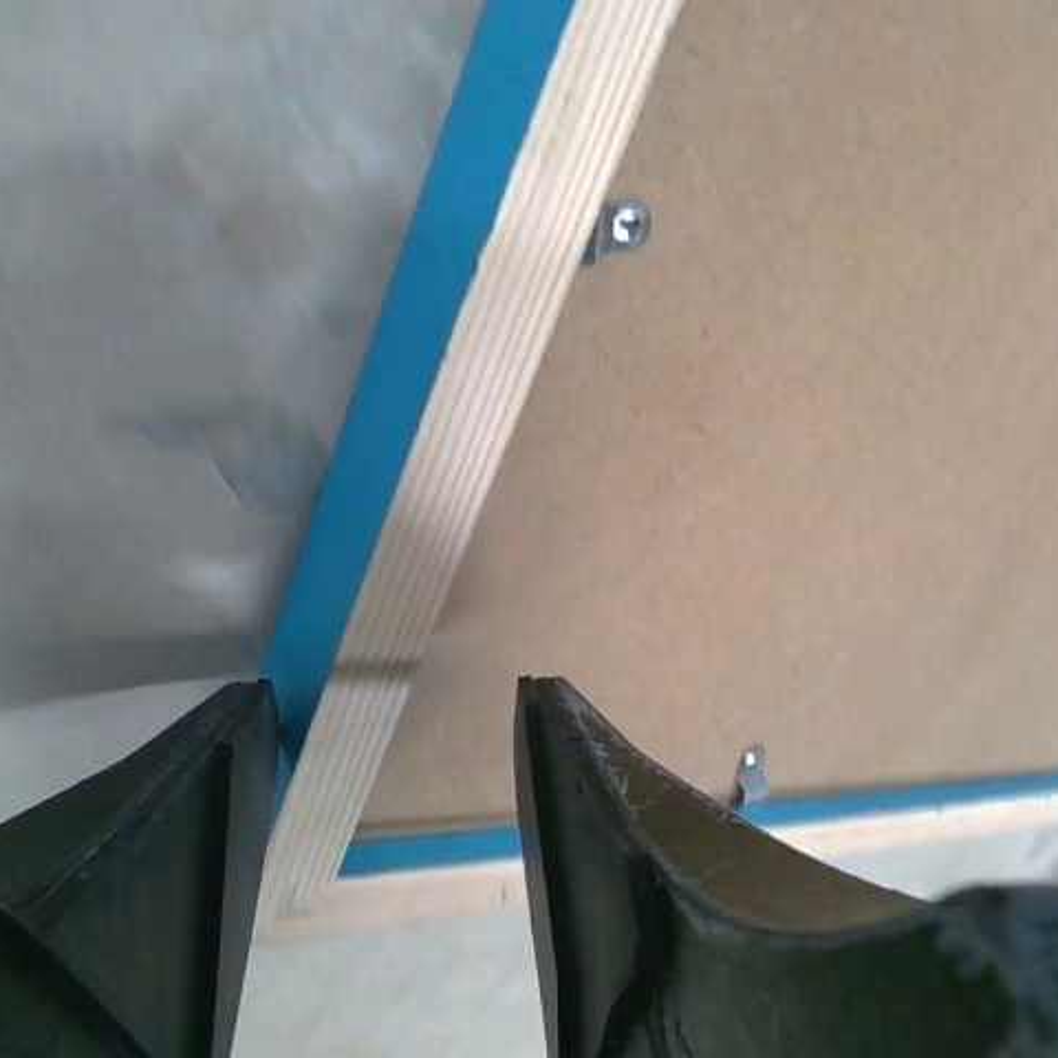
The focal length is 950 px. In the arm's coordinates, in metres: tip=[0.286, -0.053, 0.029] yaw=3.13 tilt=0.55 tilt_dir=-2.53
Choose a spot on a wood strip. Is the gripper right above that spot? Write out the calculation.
Wood strip: at (600, 67)
Where the gripper would land: (381, 673)
Error right in the image ≈ 0.031 m
Error up in the image ≈ 0.087 m
Image right, in the arm's axes = (cos(yaw), sin(yaw)) = (cos(3.13), sin(3.13)) = (-1.000, 0.012)
Image up, in the arm's axes = (-sin(yaw), cos(yaw)) = (-0.012, -1.000)
Move = error right * image right + error up * image up = 0.031 * (-1.000, 0.012) + 0.087 * (-0.012, -1.000) = (-0.032, -0.087) m
Target = tip + move = (0.286, -0.053) + (-0.032, -0.087) = (0.254, -0.140) m
Length of the move = sqrt((-0.032)^2 + (-0.087)^2) = 0.093 m
Lined up (within 0.02 m)? 0.093 >= 0.02, so no
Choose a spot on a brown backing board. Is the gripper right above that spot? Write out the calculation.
Brown backing board: at (944, 375)
Where the gripper would land: (381, 673)
Error right in the image ≈ 0.134 m
Error up in the image ≈ 0.028 m
Image right, in the arm's axes = (cos(yaw), sin(yaw)) = (cos(3.13), sin(3.13)) = (-1.000, 0.012)
Image up, in the arm's axes = (-sin(yaw), cos(yaw)) = (-0.012, -1.000)
Move = error right * image right + error up * image up = 0.134 * (-1.000, 0.012) + 0.028 * (-0.012, -1.000) = (-0.134, -0.026) m
Target = tip + move = (0.286, -0.053) + (-0.134, -0.026) = (0.152, -0.079) m
Length of the move = sqrt((-0.134)^2 + (-0.026)^2) = 0.136 m
Lined up (within 0.02 m)? 0.136 >= 0.02, so no
